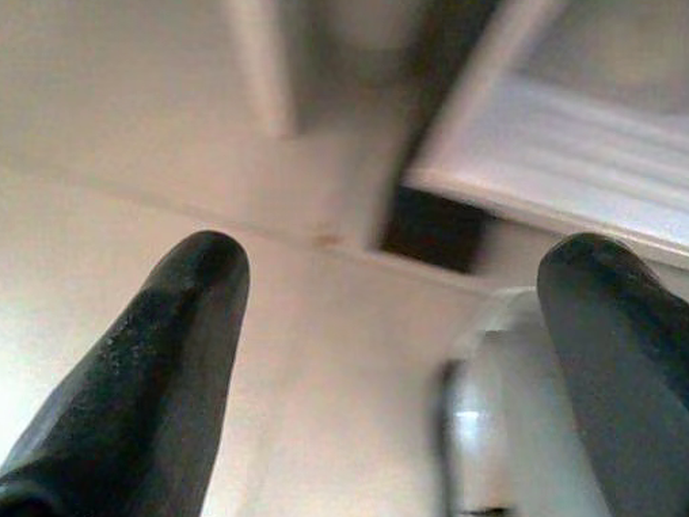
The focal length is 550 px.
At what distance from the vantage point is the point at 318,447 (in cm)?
51.9

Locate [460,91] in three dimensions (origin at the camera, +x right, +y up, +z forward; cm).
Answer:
(6.5, 9.4, 30.7)

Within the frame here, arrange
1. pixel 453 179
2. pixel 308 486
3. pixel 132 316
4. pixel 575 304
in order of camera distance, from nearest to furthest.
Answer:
pixel 132 316, pixel 575 304, pixel 453 179, pixel 308 486

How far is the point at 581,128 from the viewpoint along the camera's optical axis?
45.9 centimetres

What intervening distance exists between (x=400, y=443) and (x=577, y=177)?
289 mm

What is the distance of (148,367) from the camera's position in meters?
0.063

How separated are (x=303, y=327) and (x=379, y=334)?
73mm

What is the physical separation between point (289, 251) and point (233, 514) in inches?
9.63

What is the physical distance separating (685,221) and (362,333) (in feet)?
0.992

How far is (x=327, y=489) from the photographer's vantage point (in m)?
0.515

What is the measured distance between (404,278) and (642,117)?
0.838ft

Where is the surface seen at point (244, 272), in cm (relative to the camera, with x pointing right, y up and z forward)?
(-1.8, -0.2, 10.1)

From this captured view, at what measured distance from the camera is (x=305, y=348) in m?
0.530

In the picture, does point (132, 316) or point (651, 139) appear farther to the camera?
point (651, 139)

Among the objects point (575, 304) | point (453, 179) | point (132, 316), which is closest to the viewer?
point (132, 316)

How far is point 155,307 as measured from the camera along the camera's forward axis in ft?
0.236

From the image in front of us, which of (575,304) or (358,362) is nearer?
(575,304)

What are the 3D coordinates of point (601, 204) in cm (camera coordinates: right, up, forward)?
(21.7, 4.6, 45.7)

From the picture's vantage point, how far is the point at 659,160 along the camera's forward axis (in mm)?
459

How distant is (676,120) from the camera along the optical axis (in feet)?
1.496

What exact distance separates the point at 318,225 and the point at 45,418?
0.490 metres

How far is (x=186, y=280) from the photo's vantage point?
0.079m
